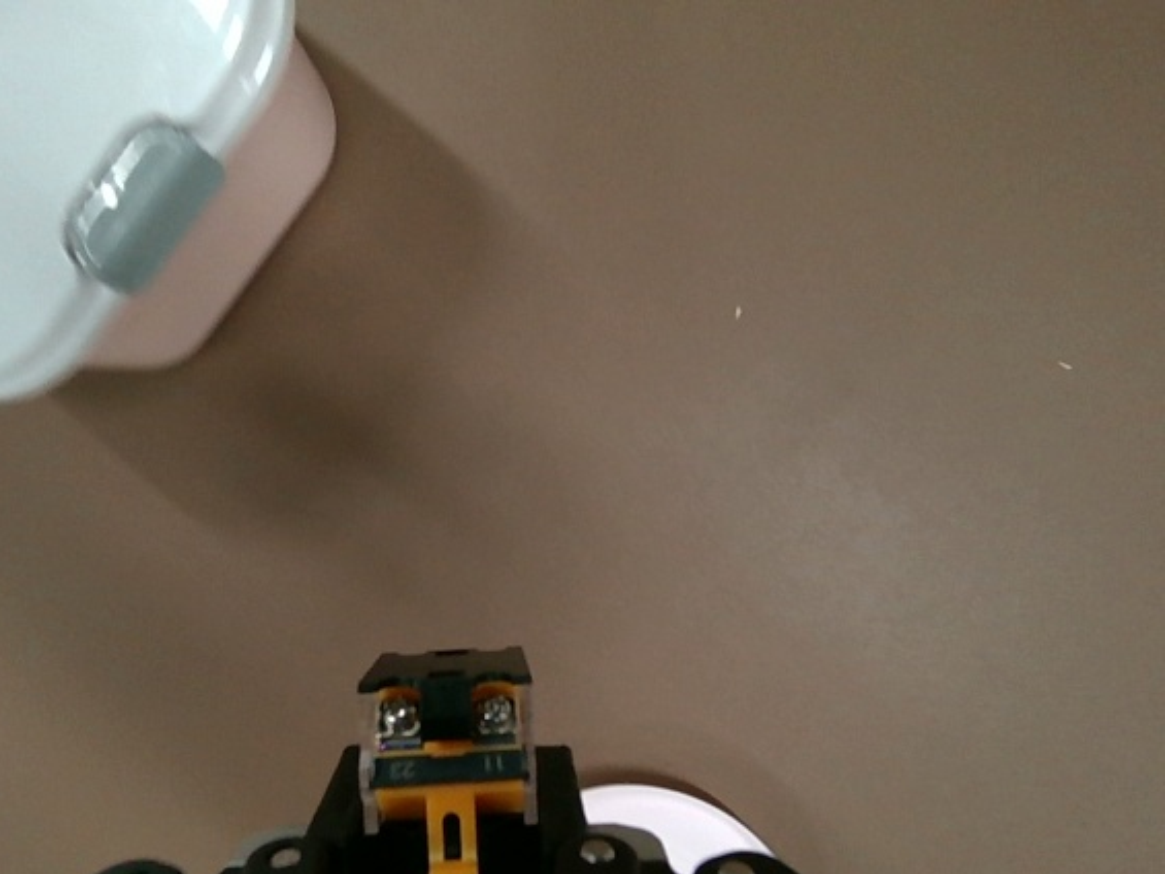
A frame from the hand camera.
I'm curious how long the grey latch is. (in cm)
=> Approx. 6.6 cm
